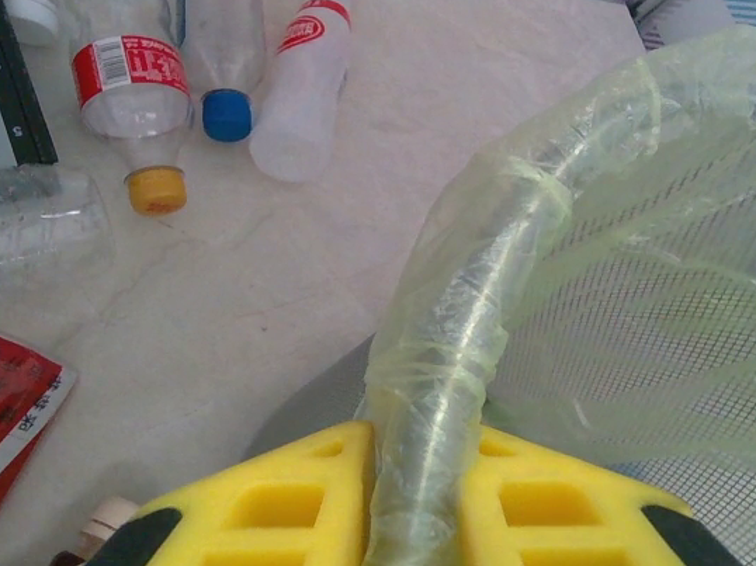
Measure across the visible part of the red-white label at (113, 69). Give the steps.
True size ≈ 5.9 cm
Opposite edges: (73, 75), (180, 61)
Apparent size = √((180 - 73)² + (75 - 61)²) = 108 px
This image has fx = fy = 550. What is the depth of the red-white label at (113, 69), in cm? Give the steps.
Distance = focal length × true size / apparent size = 550 × 5.9 / 108 = 30.0 cm
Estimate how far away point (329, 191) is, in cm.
40.6
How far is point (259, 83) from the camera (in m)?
0.403
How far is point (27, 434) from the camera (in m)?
0.249
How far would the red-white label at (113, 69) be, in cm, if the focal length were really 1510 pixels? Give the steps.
Distance = focal length × true size / apparent size = 1510 × 5.9 / 108 = 82.5 cm
